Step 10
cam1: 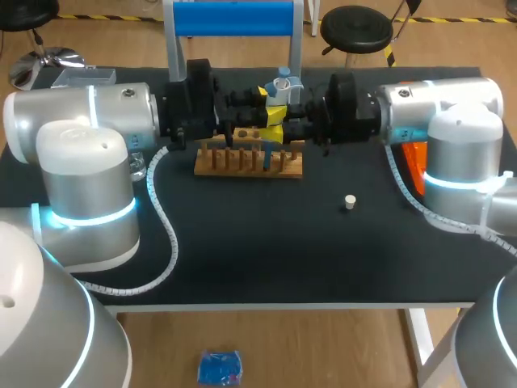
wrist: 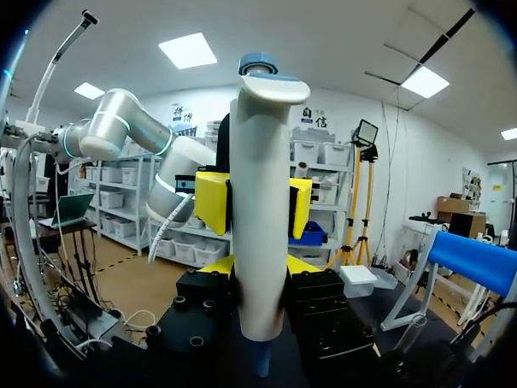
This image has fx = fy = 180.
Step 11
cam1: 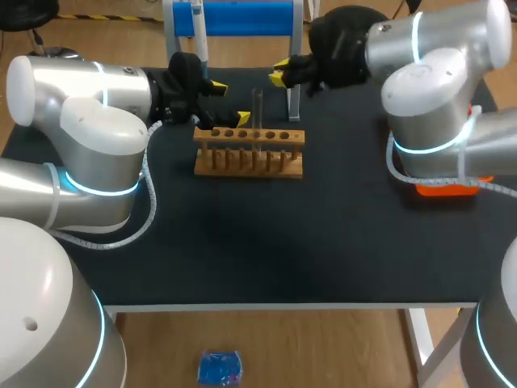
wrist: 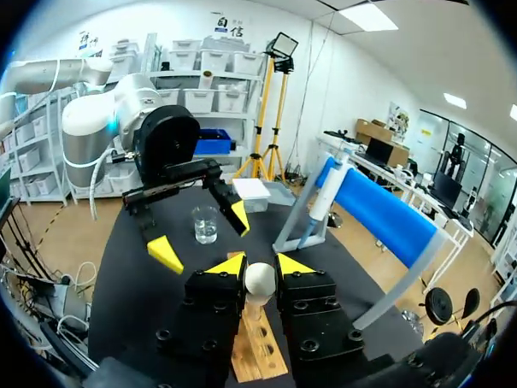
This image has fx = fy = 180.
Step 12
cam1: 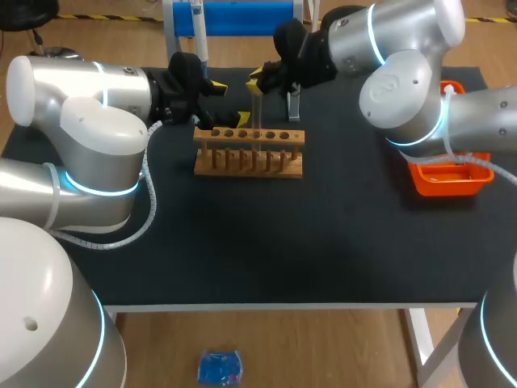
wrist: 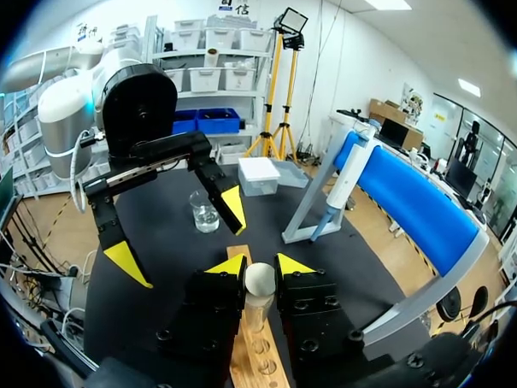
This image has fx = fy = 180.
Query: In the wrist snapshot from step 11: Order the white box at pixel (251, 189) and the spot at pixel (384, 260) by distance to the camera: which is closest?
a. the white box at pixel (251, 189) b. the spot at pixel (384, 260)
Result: a.
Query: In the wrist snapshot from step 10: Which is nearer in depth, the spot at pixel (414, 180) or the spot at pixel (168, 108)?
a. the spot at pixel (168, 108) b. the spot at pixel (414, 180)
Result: b.
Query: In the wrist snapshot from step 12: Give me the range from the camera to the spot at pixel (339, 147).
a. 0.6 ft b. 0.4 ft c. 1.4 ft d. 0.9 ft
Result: d.
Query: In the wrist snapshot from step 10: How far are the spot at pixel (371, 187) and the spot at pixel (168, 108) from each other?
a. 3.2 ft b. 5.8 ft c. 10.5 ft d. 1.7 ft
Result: c.
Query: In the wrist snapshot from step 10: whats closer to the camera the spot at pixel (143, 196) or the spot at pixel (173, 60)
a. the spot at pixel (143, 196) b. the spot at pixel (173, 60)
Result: b.
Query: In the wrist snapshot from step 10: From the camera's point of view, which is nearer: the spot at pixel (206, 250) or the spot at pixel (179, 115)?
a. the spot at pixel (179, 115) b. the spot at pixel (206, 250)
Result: b.
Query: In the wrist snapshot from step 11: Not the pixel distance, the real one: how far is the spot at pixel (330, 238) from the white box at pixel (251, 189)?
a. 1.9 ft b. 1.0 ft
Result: b.
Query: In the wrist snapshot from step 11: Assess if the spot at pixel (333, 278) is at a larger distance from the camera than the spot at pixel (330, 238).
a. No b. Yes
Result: a.
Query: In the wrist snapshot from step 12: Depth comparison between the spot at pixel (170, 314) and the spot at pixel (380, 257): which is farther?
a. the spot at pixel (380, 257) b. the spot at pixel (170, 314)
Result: a.
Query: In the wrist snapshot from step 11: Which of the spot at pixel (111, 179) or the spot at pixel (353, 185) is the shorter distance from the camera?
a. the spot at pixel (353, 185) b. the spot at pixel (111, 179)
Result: a.
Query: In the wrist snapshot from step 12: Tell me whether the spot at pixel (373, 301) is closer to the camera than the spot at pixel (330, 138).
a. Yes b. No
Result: a.
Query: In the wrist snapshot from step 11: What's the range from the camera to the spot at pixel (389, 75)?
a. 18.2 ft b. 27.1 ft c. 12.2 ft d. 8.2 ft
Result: d.
